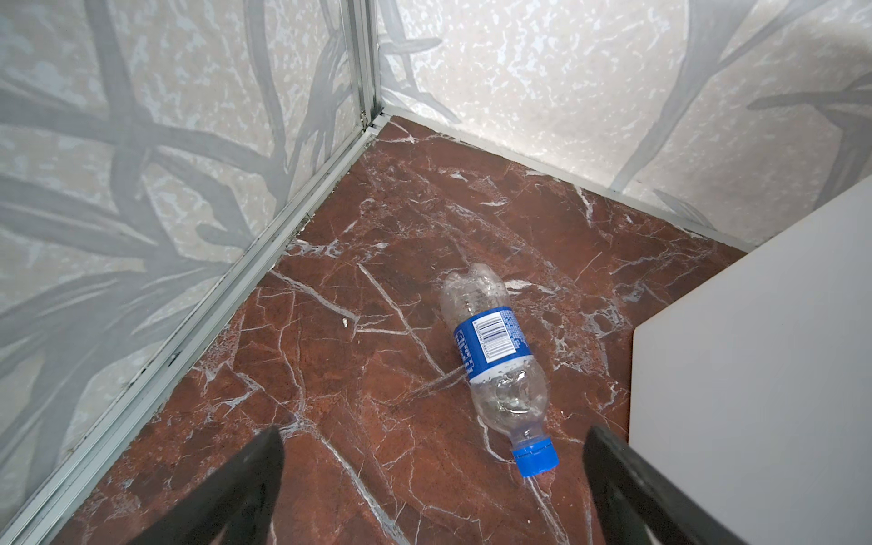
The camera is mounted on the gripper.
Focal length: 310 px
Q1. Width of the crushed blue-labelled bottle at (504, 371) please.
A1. 55 millimeters

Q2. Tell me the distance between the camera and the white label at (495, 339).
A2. 243 millimeters

